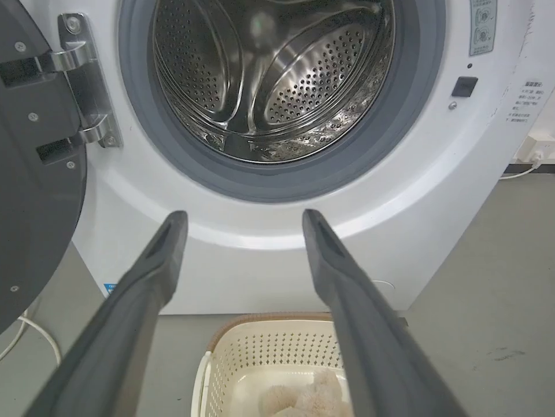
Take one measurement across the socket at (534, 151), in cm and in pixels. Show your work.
Real size: about 10.9 cm
Edges: (527, 162), (546, 134)
Apparent size = sqrt((546 - 527)^2 + (162 - 134)^2) = 34 px
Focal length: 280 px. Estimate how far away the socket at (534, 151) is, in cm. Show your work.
Depth = focal length * real size / apparent size = 280 * 10.9 / 34 = 89.8 cm
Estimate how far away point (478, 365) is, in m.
0.524
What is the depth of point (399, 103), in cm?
32.7
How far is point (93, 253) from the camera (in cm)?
44.6
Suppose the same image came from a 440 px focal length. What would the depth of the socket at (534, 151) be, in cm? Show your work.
Depth = focal length * real size / apparent size = 440 * 10.9 / 34 = 141.1 cm
